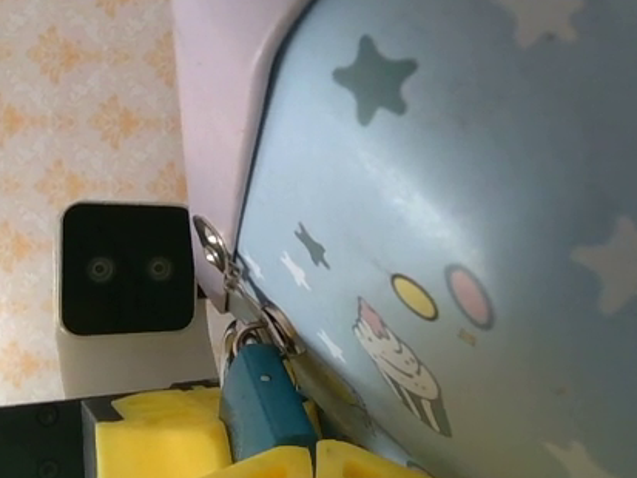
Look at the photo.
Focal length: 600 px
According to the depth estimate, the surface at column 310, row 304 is 9.4 centimeters from the camera.
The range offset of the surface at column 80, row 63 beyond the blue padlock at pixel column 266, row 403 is 55.5 centimeters.
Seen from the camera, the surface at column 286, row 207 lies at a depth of 8.4 centimeters.
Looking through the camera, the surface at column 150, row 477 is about 11.3 centimeters away.
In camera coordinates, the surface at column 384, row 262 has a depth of 7.1 centimeters.
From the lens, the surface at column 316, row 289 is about 8.9 centimeters away.
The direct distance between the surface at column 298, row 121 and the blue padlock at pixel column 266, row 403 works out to 5.3 centimeters.
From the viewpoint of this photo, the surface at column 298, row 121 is 7.1 centimeters away.
